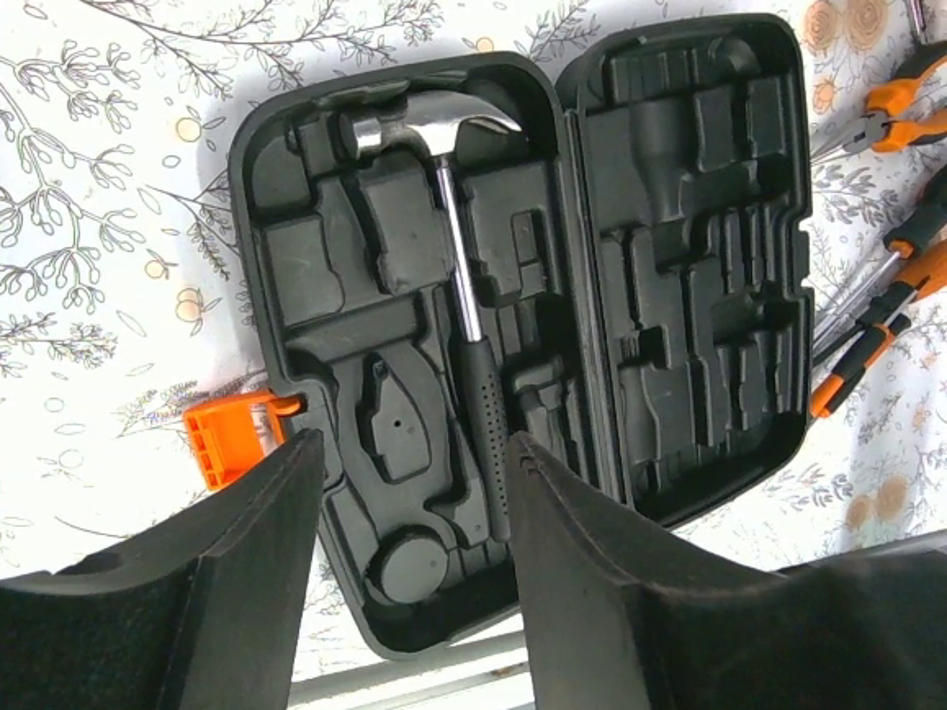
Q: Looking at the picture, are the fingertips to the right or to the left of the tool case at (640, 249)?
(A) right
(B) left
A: (B)
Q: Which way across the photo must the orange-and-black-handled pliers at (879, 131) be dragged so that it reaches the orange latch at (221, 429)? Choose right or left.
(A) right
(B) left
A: (B)
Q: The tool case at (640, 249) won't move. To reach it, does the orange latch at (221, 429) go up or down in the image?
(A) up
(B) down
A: (A)
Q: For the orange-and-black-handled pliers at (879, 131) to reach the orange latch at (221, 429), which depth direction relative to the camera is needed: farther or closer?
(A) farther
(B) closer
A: (B)
